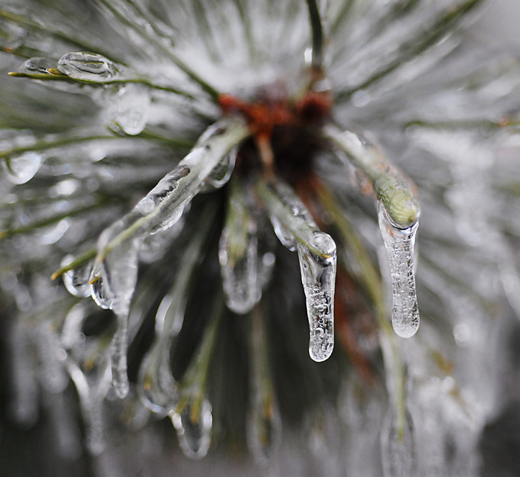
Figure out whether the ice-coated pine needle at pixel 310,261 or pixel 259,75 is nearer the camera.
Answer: the ice-coated pine needle at pixel 310,261
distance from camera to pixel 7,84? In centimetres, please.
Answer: 17.2 cm
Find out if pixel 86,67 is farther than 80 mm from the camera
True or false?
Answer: true
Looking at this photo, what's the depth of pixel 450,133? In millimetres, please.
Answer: 163 mm
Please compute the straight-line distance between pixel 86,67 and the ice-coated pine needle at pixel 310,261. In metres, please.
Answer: 0.049 m
